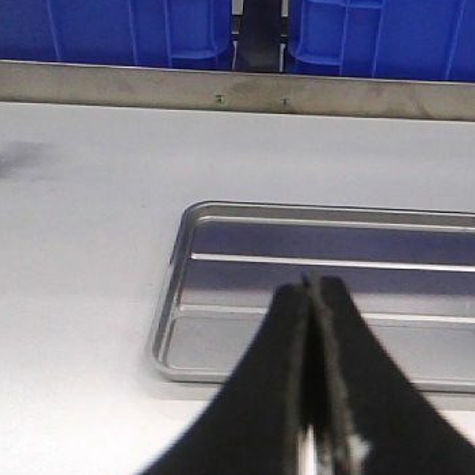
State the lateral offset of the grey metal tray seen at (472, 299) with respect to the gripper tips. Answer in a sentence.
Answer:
The TCP must translate sideways to align with the grey metal tray, by 0.095 m right.
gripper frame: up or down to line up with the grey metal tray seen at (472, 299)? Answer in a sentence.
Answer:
For pointing at the grey metal tray seen at (472, 299), the required vertical shift in the end effector's frame is down.
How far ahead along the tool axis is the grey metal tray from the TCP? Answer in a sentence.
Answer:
Ignoring sideways offset, the grey metal tray is ahead of the fingertips along the tool axis by 0.220 m.
